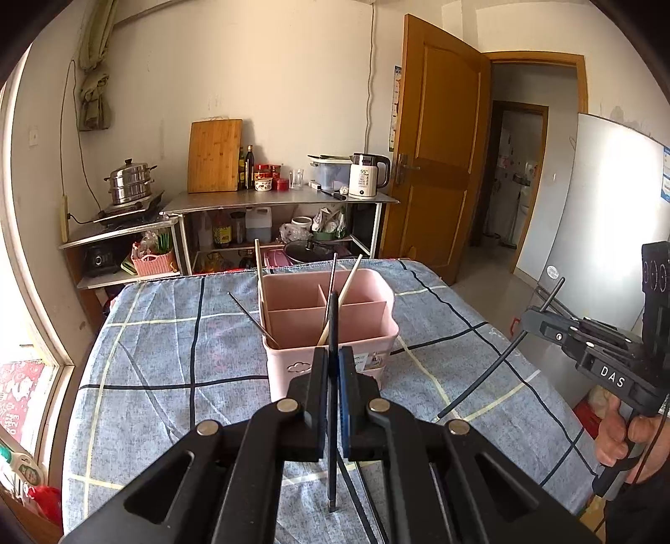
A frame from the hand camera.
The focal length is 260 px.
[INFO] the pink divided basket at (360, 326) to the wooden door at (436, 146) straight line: 149.5 cm.
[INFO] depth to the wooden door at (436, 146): 131.7 cm.
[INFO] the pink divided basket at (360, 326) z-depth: 30.6 cm.
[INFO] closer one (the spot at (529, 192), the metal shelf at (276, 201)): The metal shelf at (276, 201).
